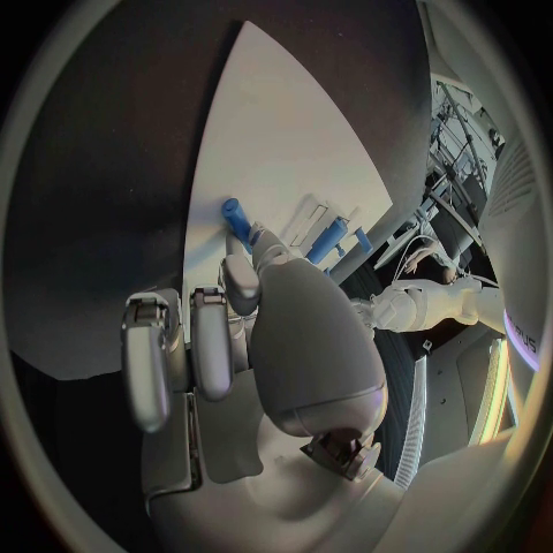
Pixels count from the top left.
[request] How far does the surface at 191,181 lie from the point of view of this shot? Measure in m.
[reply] About 0.087 m.
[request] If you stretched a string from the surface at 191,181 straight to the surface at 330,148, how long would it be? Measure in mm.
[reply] About 114 mm.
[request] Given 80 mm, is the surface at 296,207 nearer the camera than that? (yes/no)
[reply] No.
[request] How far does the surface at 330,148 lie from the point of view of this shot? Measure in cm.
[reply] About 11.3 cm.
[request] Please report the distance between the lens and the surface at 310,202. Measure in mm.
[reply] About 151 mm.
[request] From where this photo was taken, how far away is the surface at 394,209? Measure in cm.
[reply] About 33.8 cm.
